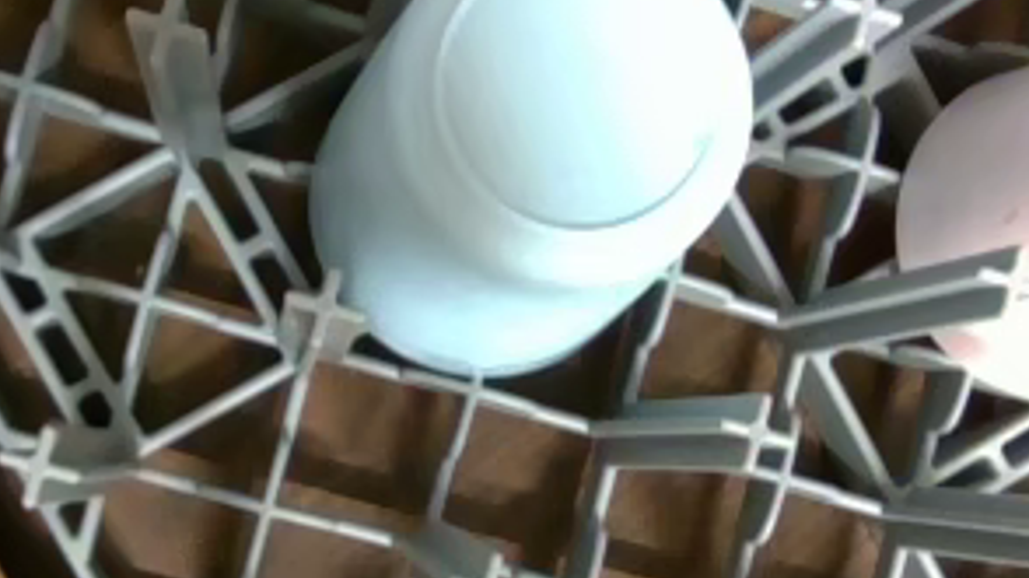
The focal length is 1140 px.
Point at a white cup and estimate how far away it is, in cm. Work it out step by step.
Position in the image: (530, 162)
Edge pixels: (401, 18), (656, 273)
Span in the image = √((656 − 401)² + (273 − 18)²) = 361 px
Physical span ≈ 5.5 cm
Distance from the camera = focal length × physical span / span in the image = 1140 × 5.5 / 361 = 17.4 cm
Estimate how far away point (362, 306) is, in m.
0.241
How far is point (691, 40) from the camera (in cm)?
17.2
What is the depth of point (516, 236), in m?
0.171
